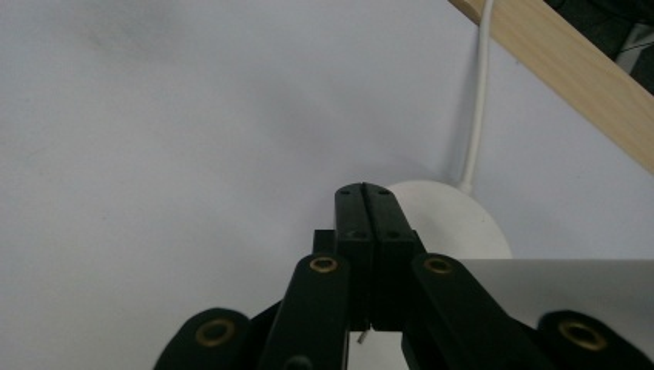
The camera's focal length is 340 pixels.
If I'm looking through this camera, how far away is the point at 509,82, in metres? About 0.231 metres.
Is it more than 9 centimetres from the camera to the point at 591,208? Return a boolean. true
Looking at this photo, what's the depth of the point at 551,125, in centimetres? The camera is 23.1 centimetres from the point at 551,125.
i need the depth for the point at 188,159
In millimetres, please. I'd say 175 millimetres.
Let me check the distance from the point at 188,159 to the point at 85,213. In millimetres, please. They're about 54 millimetres apart.
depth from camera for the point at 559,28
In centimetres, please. Looks like 25.2 centimetres.
